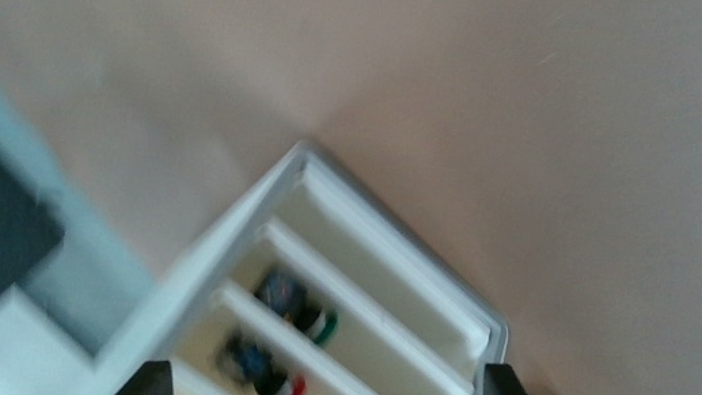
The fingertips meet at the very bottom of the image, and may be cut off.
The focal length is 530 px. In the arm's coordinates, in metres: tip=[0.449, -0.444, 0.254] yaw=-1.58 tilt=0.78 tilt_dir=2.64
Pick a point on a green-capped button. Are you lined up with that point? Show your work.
Green-capped button: pixel (304, 311)
Spot straight below the gripper: (515, 34)
Offset right in the picture ≈ -0.121 m
Offset up in the picture ≈ -0.243 m
Picture right, in the arm's axes = (cos(yaw), sin(yaw)) = (cos(-1.58), sin(-1.58)) = (-0.009, -1.000)
Picture up, in the arm's axes = (-sin(yaw), cos(yaw)) = (1.000, -0.009)
Move = offset right × picture right + offset up × picture up = -0.121 × (-0.009, -1.000) + (-0.243) × (1.000, -0.009) = (-0.242, 0.123) m
Target = tip + move = (0.449, -0.444) + (-0.242, 0.123) = (0.207, -0.321) m
Length of the move = √((-0.242)² + 0.123²) = 0.271 m
Lined up (within 0.02 m)? 0.271 ≥ 0.02, so no
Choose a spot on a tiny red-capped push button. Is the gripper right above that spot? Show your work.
Tiny red-capped push button: pixel (279, 388)
Spot straight below the gripper: (515, 34)
Offset right in the picture ≈ -0.108 m
Offset up in the picture ≈ -0.255 m
Picture right, in the arm's axes = (cos(yaw), sin(yaw)) = (cos(-1.58), sin(-1.58)) = (-0.009, -1.000)
Picture up, in the arm's axes = (-sin(yaw), cos(yaw)) = (1.000, -0.009)
Move = offset right × picture right + offset up × picture up = -0.108 × (-0.009, -1.000) + (-0.255) × (1.000, -0.009) = (-0.254, 0.110) m
Target = tip + move = (0.449, -0.444) + (-0.254, 0.110) = (0.195, -0.334) m
Length of the move = √((-0.254)² + 0.110²) = 0.277 m
Lined up (within 0.02 m)? 0.277 ≥ 0.02, so no
